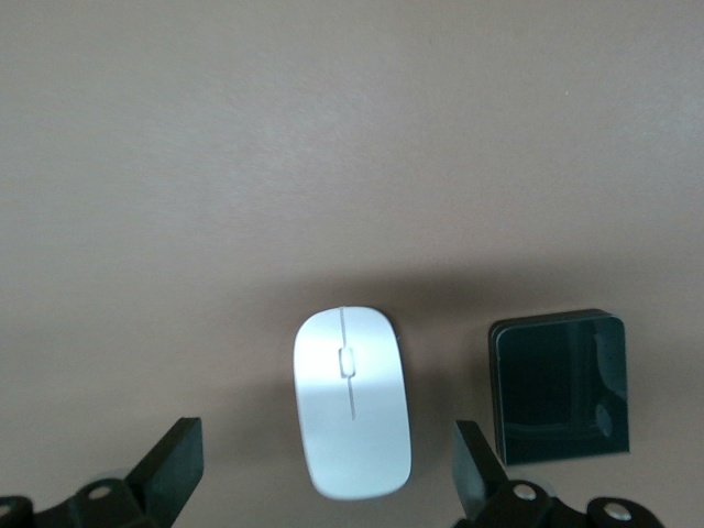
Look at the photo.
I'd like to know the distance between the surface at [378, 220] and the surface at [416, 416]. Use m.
roughly 0.119 m
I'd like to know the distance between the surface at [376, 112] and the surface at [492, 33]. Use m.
roughly 0.074 m
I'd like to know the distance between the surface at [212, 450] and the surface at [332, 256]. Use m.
roughly 0.137 m
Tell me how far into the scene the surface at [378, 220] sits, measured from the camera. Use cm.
roughly 23.8 cm
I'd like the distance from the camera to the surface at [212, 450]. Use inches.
roughly 10.0 in
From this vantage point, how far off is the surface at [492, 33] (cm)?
roughly 22.6 cm
